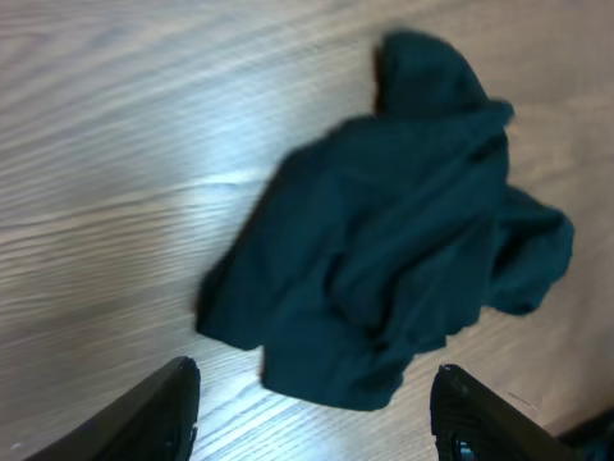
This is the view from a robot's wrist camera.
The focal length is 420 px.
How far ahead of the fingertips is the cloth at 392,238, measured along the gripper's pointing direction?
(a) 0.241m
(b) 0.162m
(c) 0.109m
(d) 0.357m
a
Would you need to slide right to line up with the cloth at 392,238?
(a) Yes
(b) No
a
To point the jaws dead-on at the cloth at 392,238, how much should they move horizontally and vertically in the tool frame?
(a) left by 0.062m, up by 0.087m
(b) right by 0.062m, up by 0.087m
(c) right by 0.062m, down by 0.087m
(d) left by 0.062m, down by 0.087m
c
